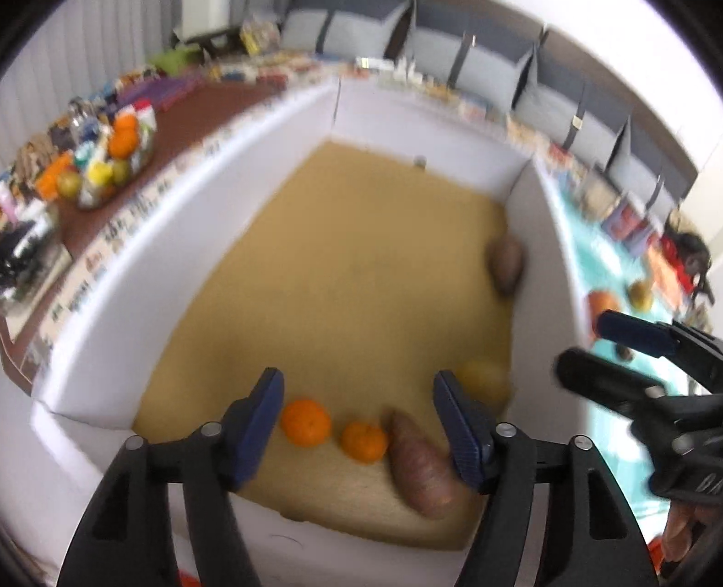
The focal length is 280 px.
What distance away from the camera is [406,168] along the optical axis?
14.63 inches

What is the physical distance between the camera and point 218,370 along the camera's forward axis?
19.3 cm

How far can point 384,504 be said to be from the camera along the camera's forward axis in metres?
0.16

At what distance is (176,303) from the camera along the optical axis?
19.1 cm

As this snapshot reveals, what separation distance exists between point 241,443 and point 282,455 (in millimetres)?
133

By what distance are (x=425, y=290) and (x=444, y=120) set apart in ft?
0.79

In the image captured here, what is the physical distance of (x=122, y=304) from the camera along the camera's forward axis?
0.13 m

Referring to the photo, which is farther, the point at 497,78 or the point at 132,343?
the point at 497,78

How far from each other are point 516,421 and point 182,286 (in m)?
0.29

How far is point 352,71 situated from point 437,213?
3.053ft

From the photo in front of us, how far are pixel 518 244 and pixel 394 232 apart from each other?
5.65 inches

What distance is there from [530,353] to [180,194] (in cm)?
30.2

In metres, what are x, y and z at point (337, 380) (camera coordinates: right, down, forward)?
(-0.018, 0.067, 0.209)

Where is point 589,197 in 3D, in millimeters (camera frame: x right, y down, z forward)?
(469, -201, 416)

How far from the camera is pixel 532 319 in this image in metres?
0.23

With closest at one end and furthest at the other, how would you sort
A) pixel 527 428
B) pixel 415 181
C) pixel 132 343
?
1. pixel 132 343
2. pixel 527 428
3. pixel 415 181

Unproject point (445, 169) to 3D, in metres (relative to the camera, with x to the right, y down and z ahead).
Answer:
(0.125, -0.183, 0.377)

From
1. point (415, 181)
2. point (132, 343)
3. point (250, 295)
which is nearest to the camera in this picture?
point (132, 343)

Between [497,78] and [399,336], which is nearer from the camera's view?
[399,336]

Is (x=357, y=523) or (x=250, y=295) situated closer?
(x=357, y=523)

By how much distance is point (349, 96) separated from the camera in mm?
327

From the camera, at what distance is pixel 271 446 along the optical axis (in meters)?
0.17

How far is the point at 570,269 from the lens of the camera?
19.0cm
